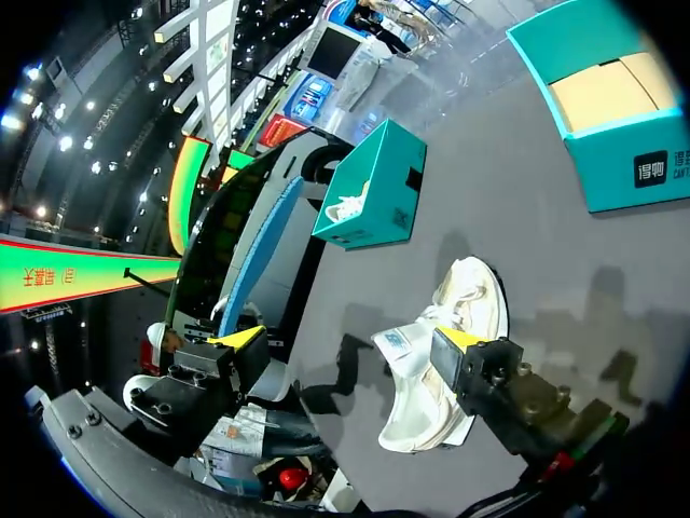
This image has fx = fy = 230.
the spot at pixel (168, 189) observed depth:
4.68 m
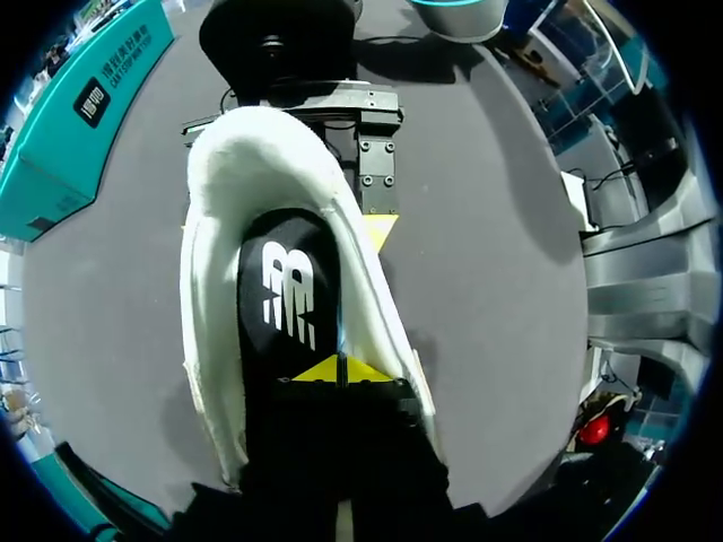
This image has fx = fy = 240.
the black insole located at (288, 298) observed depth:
0.13 m
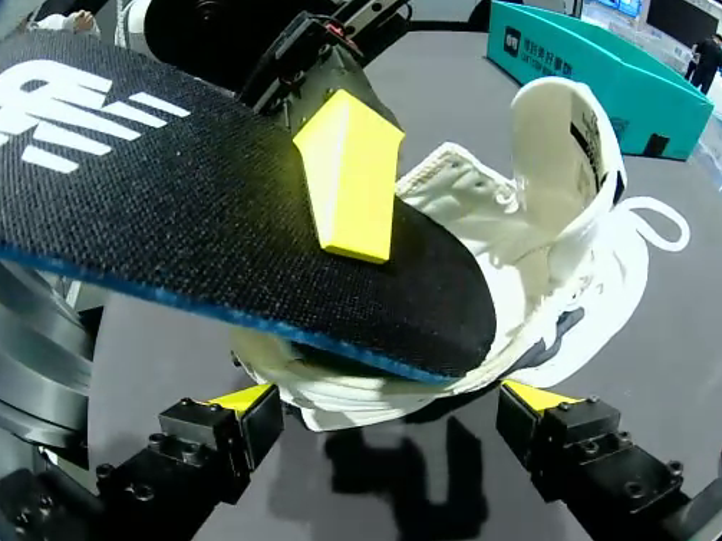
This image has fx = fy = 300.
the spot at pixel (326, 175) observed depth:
0.07 m
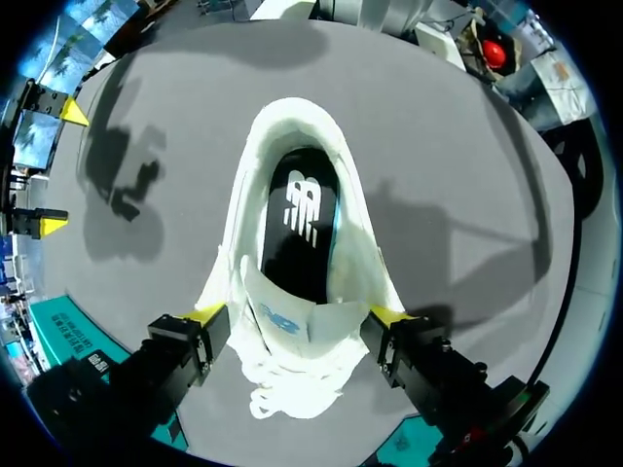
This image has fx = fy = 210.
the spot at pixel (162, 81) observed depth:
0.21 m
